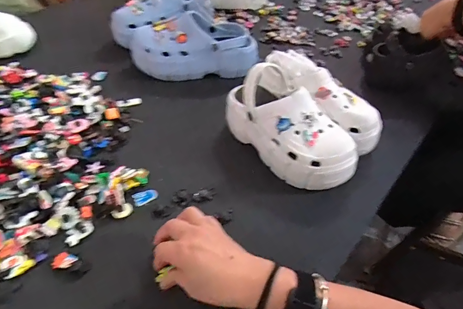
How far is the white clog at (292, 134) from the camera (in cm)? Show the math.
Edges: (238, 85), (344, 183)
Real size ≈ 23.5 cm
Apparent size = √((344 - 238)² + (183 - 85)²) = 144 px
Focal length ≈ 330 px
Distance = focal length · real size / apparent size = 330 · 23.5 / 144 = 53.9 cm
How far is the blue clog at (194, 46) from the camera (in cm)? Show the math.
Edges: (129, 49), (257, 42)
Real size ≈ 27.5 cm
Apparent size = √((257 - 129)² + (49 - 42)²) = 128 px
Distance = focal length · real size / apparent size = 330 · 27.5 / 128 = 70.9 cm
